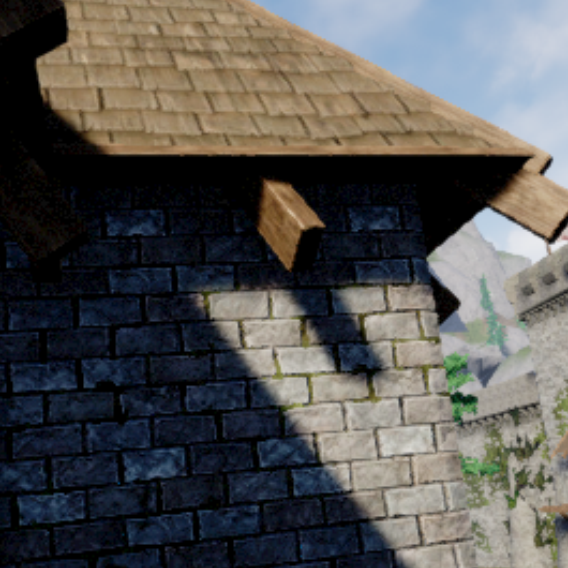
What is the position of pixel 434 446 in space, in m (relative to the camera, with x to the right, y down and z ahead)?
(0.95, 1.05, 4.30)

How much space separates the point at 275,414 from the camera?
4130mm

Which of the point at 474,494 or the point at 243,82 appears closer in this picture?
the point at 243,82

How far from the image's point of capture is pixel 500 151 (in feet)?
14.5

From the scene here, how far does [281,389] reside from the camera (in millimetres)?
4193

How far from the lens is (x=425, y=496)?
13.7 ft

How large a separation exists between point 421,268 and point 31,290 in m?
2.51

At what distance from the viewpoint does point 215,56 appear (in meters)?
5.11

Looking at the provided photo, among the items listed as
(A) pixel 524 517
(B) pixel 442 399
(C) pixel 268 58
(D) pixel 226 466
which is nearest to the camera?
(D) pixel 226 466

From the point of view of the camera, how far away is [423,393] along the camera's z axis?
440cm

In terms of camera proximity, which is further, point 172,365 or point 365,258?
point 365,258

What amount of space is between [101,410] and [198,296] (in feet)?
3.00

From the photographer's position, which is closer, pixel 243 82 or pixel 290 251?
pixel 290 251

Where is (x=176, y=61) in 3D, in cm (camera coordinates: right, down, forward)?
(-76, -151, 501)

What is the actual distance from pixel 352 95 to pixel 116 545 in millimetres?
3326

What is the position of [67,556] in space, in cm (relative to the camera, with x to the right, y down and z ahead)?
(-121, 151, 359)

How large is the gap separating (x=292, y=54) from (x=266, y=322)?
86.0 inches

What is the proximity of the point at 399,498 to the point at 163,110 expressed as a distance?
281cm

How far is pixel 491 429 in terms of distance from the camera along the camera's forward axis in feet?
206

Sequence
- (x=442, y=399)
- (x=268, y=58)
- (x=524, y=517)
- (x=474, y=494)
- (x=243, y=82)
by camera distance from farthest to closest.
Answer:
(x=474, y=494) > (x=524, y=517) > (x=268, y=58) > (x=243, y=82) > (x=442, y=399)

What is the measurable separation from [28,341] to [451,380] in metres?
11.9

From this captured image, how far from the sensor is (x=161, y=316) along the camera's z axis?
13.7 ft

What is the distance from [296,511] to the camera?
13.0 feet
